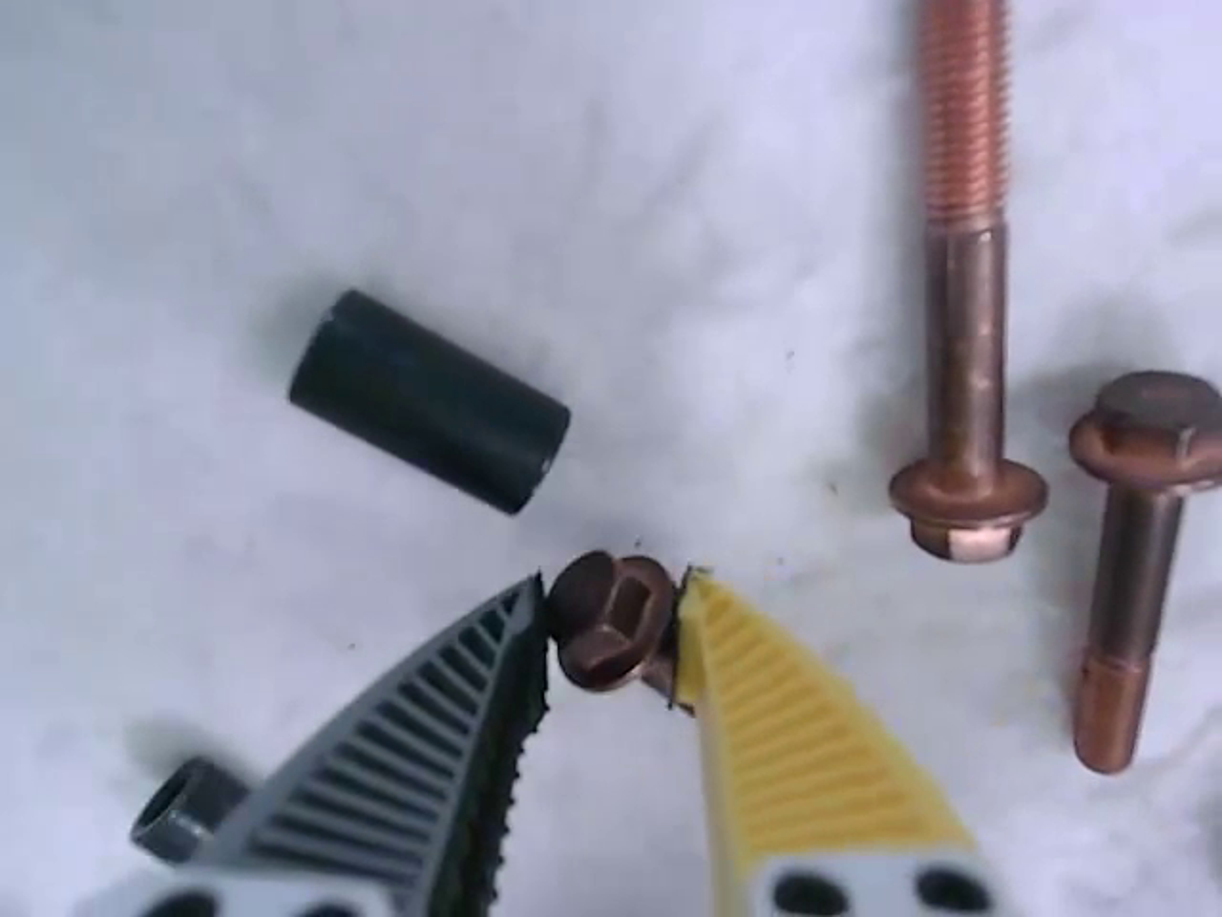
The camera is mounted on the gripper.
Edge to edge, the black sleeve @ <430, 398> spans 1.8 cm.
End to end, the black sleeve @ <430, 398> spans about 3.5 cm.
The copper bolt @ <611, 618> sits 11.8 cm from the camera.
